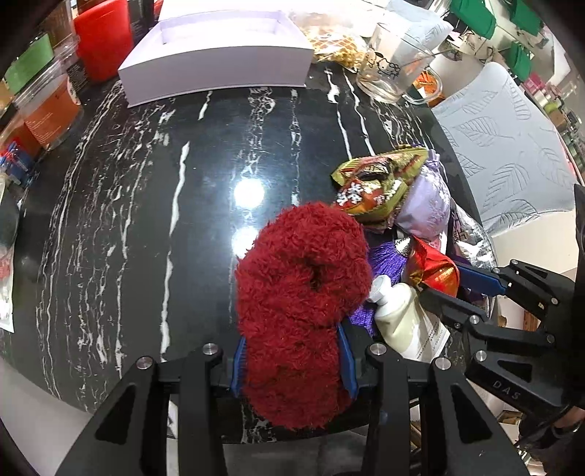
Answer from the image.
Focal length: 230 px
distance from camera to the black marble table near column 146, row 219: 148 millimetres
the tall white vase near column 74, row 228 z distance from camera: not in frame
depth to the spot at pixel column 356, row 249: 92 millimetres
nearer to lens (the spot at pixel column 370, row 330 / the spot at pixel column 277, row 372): the spot at pixel column 277, row 372
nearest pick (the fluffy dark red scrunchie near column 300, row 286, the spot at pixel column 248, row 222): the fluffy dark red scrunchie near column 300, row 286
